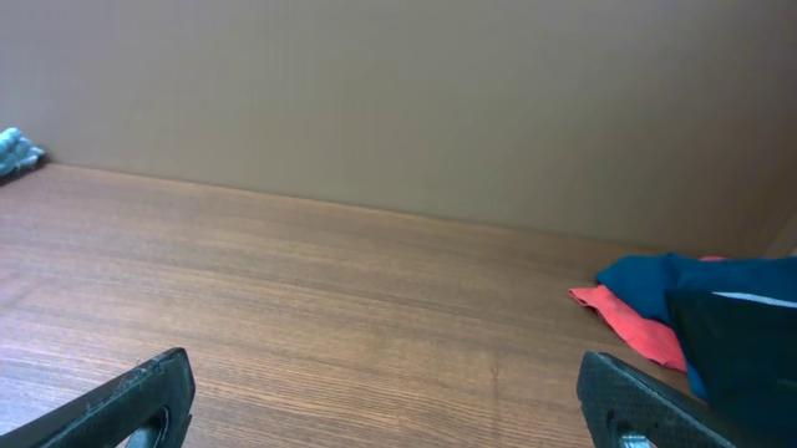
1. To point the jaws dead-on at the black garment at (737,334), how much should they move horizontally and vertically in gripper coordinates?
30.1 cm to the right; 16.4 cm down.
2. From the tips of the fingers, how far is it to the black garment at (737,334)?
40.2 cm.
